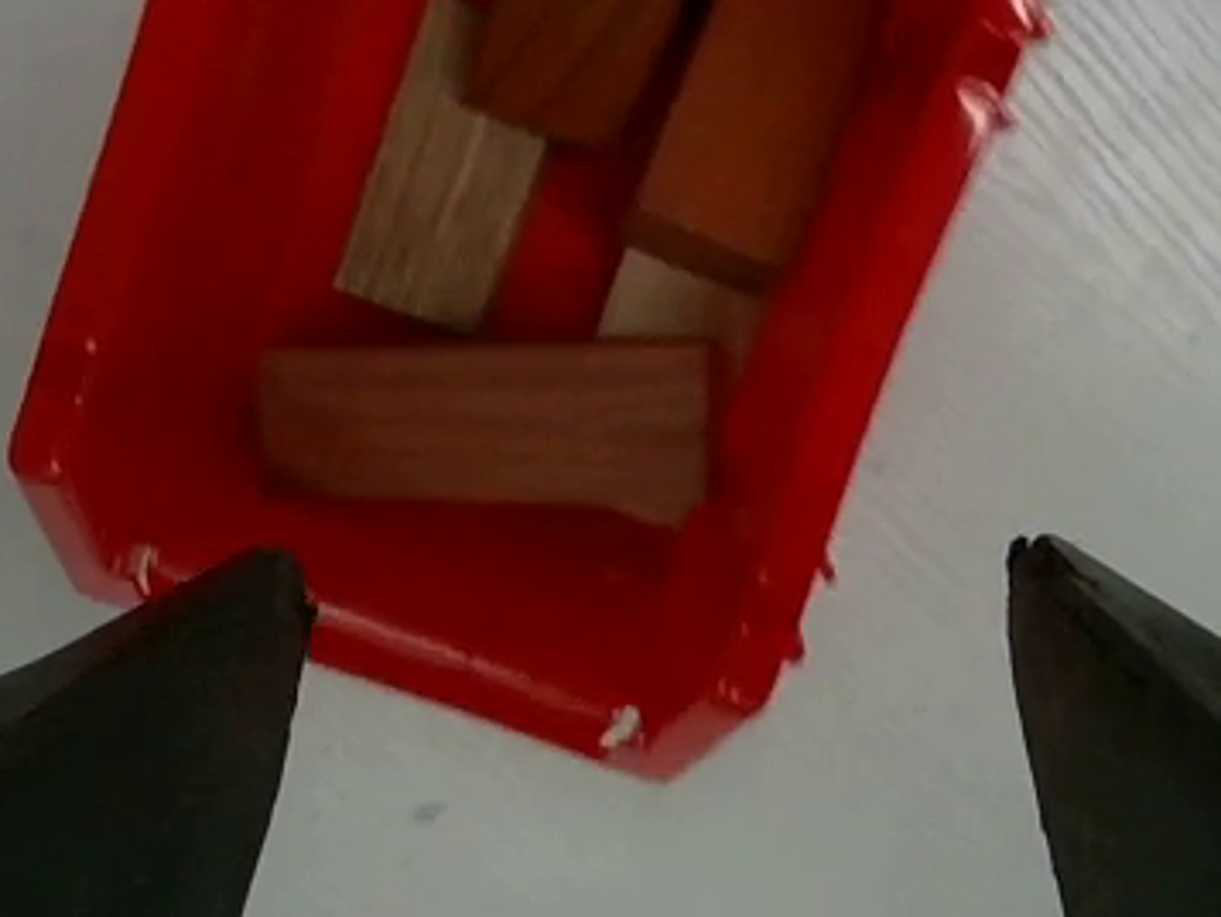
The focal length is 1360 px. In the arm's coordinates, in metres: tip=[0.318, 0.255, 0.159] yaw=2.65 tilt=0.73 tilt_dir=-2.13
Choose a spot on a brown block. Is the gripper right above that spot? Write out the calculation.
Brown block: pixel (583, 425)
Where the gripper would land: (640, 408)
Offset right in the image ≈ -0.011 m
Offset up in the image ≈ -0.003 m
Image right, in the arm's axes = (cos(yaw), sin(yaw)) = (cos(2.65), sin(2.65)) = (-0.882, 0.472)
Image up, in the arm's axes = (-sin(yaw), cos(yaw)) = (-0.472, -0.882)
Move = offset right × image right + offset up × image up = -0.011 × (-0.882, 0.472) + (-0.003) × (-0.472, -0.882) = (0.011, -0.003) m
Target = tip + move = (0.318, 0.255) + (0.011, -0.003) = (0.329, 0.252) m
Length of the move = √(0.011² + (-0.003)²) = 0.011 m
Lined up (within 0.02 m)? 0.011 < 0.02, so yes
